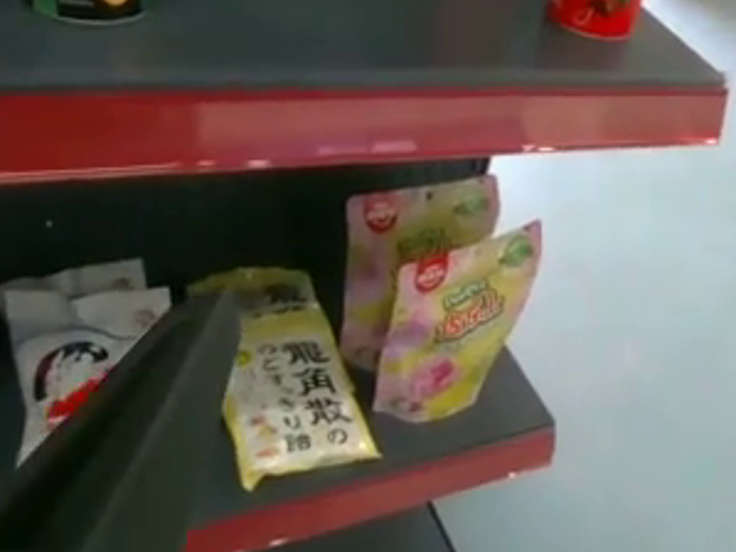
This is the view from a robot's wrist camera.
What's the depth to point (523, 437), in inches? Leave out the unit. 33.7
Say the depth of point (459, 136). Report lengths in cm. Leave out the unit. 49.3
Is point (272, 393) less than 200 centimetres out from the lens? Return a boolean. true
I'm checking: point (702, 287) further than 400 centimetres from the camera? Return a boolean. false
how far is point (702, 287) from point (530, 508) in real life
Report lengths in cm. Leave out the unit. 86.2
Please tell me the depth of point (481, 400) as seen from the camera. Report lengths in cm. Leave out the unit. 88.1
